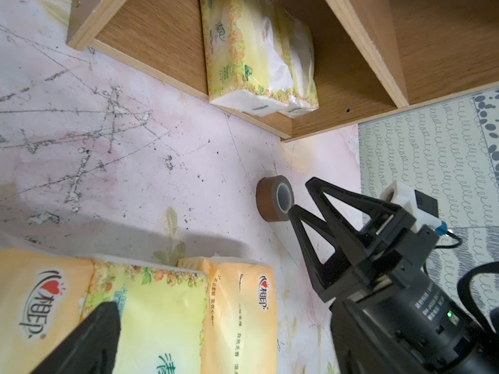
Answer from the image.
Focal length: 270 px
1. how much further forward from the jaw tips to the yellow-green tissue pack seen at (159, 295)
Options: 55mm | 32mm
55mm
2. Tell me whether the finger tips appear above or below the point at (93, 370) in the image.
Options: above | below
above
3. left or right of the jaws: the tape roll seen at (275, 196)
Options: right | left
right
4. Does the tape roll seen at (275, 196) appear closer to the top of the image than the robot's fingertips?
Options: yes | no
yes
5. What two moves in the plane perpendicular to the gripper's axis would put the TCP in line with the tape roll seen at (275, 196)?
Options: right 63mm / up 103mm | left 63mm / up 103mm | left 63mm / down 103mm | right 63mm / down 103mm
right 63mm / down 103mm
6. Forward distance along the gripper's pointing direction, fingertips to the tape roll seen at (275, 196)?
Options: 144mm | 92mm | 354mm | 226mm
226mm
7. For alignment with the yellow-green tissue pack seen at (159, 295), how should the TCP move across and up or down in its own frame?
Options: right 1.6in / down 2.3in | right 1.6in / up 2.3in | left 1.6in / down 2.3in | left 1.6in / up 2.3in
left 1.6in / down 2.3in
